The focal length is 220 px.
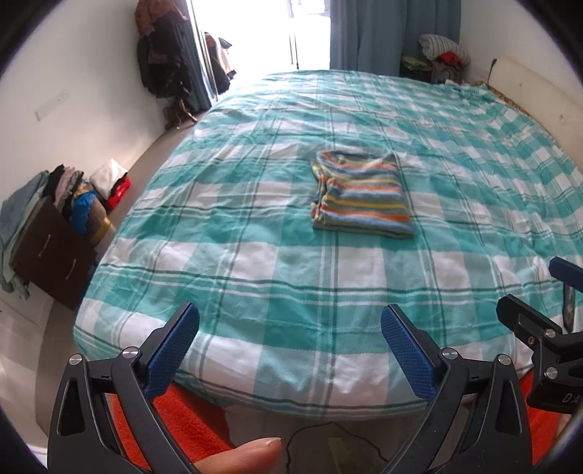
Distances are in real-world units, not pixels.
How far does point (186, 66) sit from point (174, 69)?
0.15 metres

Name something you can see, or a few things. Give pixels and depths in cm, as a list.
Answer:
- small striped sweater (359, 193): 45.2 cm
- teal checked bed (255, 233): 41.4 cm

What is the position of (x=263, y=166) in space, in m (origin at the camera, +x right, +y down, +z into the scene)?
(-0.065, -0.189, 0.541)

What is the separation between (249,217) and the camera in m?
0.44

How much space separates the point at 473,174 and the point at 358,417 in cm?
71.8

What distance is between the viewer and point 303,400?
23.4 cm

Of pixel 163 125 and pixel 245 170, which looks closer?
pixel 245 170

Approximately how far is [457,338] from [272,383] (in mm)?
285

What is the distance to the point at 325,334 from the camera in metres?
0.28

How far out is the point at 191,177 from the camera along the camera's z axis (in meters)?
0.54

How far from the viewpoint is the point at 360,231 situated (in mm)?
395

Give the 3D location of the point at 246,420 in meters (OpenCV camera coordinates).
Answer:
(-0.145, 0.603, 0.572)

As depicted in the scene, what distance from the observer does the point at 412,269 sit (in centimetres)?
33.1

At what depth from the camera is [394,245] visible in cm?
37.0

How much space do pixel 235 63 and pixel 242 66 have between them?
0.11 metres

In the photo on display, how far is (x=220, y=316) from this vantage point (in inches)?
12.33

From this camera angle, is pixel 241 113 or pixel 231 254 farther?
pixel 241 113

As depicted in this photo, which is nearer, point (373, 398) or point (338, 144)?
point (373, 398)
